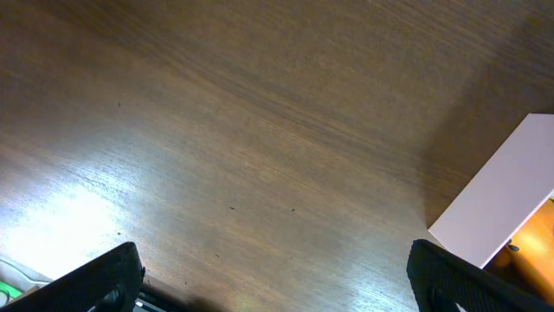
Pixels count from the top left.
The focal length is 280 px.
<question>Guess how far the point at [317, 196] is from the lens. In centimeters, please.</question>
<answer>I'd say 38.0 centimeters.</answer>
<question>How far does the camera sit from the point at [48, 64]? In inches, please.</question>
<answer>I'd say 14.9 inches.</answer>
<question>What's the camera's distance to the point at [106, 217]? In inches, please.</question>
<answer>I'd estimate 16.3 inches.</answer>
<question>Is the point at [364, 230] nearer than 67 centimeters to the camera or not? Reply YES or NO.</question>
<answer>YES</answer>
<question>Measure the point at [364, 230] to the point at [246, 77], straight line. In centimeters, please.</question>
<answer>I get 25.7 centimeters.</answer>
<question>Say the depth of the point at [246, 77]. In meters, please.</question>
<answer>About 0.359 meters from the camera.</answer>
